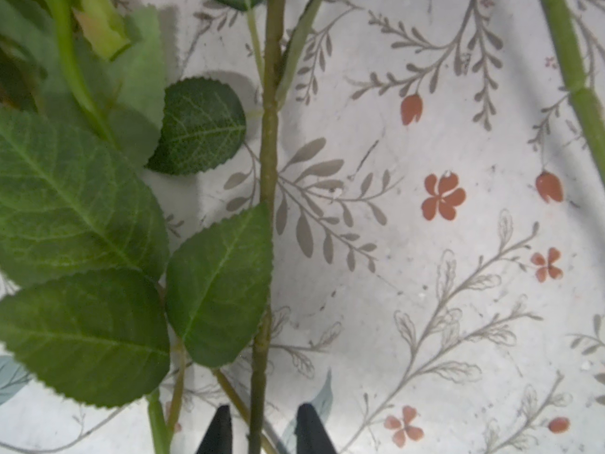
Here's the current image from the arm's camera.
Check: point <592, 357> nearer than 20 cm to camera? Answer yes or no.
Yes
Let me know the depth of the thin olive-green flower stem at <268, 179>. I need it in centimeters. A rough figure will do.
11 cm
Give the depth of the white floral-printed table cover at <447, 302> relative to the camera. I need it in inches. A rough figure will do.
5 in
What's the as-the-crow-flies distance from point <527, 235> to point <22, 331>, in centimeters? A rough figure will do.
16 cm
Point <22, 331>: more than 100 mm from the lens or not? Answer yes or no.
No
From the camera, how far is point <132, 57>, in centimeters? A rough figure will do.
10 cm
